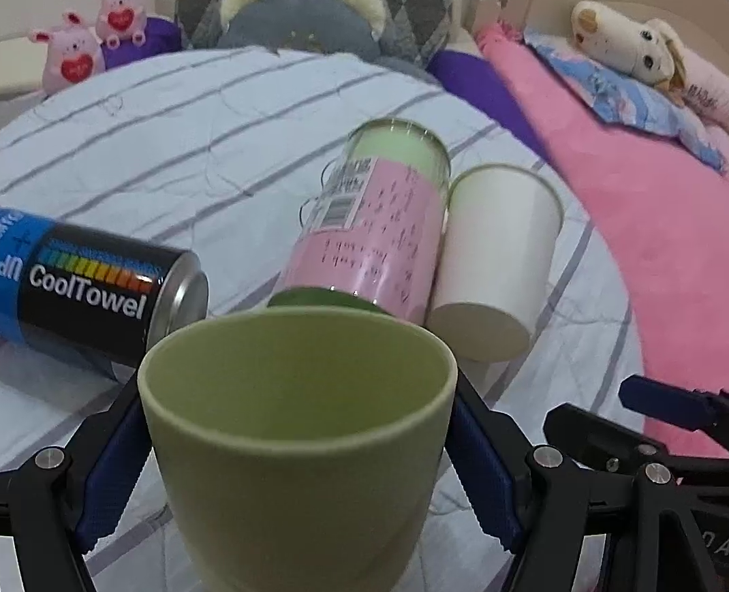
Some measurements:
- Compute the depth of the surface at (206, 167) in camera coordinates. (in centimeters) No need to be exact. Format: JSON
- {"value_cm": 26}
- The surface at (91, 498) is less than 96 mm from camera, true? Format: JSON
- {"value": true}
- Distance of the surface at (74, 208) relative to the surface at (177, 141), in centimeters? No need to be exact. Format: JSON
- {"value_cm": 9}
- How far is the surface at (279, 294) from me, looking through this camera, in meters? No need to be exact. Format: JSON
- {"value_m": 0.16}
